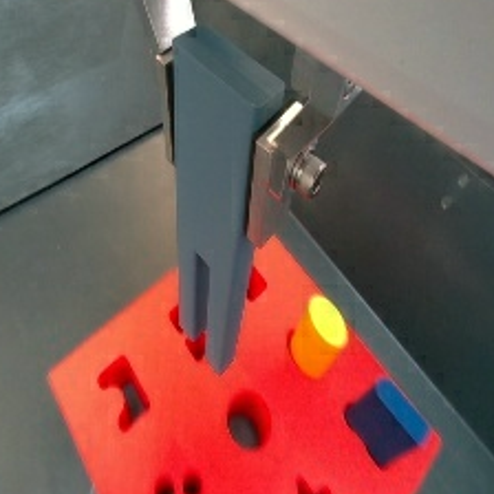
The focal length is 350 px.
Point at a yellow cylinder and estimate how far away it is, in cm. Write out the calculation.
Pixel: (320, 334)
Edges: (296, 327), (342, 349)
Size in pixels = sqrt((342 - 296)^2 + (349 - 327)^2) = 51 px
Real size ≈ 4.0 cm
Depth = focal length * real size / size in pixels = 350 * 4.0 / 51 = 27.5 cm
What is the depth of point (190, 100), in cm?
12.6
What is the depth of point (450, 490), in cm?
30.7
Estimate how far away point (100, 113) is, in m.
0.448
